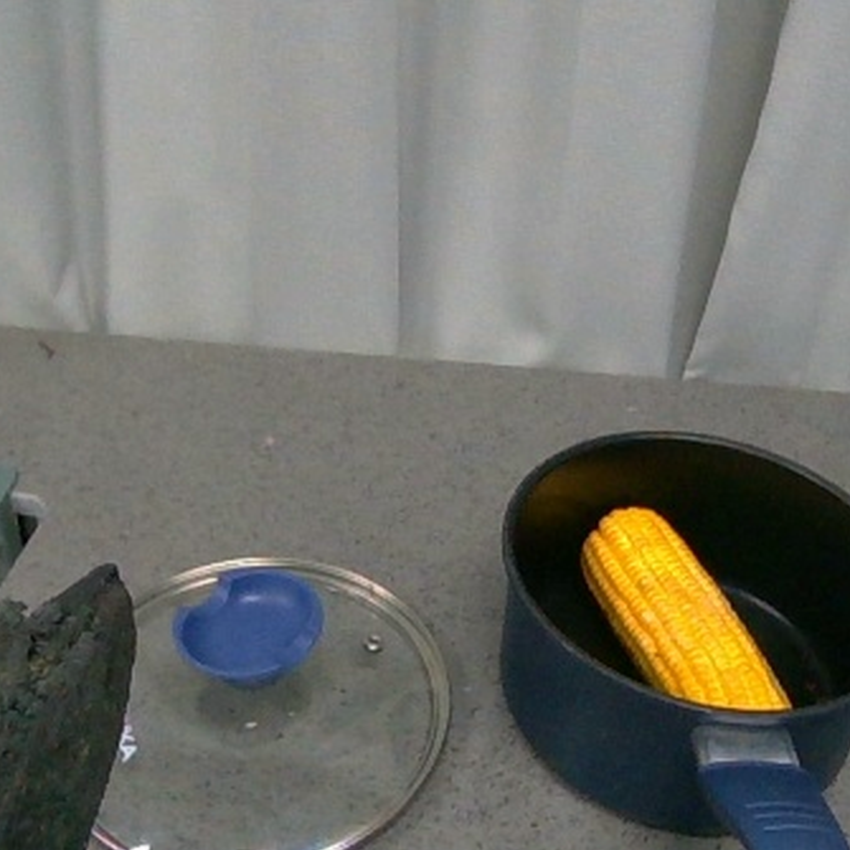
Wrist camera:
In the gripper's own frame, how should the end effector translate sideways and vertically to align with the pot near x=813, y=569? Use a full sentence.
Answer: The gripper should go 158 millimetres to the right and 229 millimetres down.
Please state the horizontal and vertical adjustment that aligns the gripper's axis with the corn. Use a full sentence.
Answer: Move 82 millimetres to the right and 217 millimetres down to align with the corn.
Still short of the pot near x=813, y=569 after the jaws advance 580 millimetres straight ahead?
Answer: No.
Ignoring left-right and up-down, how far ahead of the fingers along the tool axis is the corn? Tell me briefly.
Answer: 249 millimetres in the pointing direction.
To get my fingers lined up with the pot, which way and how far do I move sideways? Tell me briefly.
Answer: Should be 158 millimetres to the right.
